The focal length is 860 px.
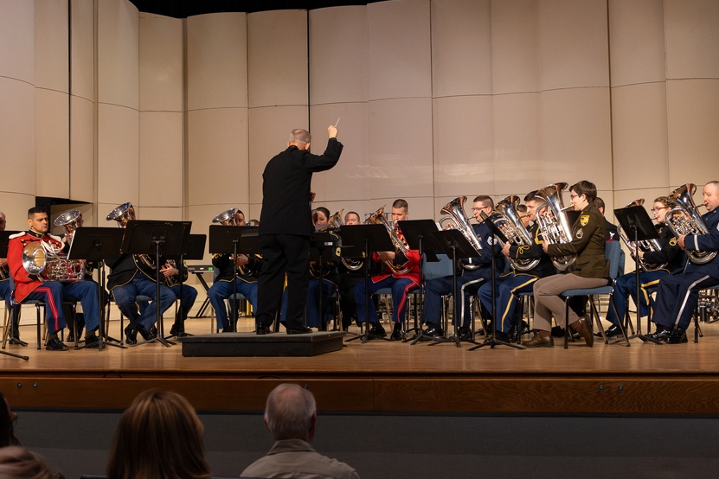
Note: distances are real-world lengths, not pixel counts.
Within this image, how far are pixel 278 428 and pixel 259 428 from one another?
2.24 metres

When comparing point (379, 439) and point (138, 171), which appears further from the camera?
point (138, 171)

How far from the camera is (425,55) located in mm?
12158

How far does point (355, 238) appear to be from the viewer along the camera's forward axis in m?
6.91

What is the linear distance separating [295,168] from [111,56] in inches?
265

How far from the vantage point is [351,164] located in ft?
40.4

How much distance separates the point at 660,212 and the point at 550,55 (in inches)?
175

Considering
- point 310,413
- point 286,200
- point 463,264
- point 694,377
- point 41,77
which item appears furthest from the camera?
point 41,77

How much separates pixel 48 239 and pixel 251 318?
493cm

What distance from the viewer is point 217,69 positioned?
41.8 ft

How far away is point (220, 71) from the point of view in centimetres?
1273

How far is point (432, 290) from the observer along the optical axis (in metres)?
7.63

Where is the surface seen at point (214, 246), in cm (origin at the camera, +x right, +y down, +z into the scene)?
(-121, 6, 710)

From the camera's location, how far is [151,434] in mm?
2046

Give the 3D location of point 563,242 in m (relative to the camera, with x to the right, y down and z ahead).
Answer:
(1.60, 0.02, 6.79)

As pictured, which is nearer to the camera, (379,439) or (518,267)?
(379,439)

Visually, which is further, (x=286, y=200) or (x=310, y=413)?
(x=286, y=200)

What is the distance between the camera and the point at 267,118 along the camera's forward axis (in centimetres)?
1262

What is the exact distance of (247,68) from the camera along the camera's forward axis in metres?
12.8

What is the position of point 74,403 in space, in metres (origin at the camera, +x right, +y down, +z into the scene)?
(-1.72, 0.99, 5.18)

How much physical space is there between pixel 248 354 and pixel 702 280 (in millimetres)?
3559

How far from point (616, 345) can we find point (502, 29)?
260 inches

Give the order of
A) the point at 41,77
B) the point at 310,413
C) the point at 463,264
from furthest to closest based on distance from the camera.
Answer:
the point at 41,77 → the point at 463,264 → the point at 310,413
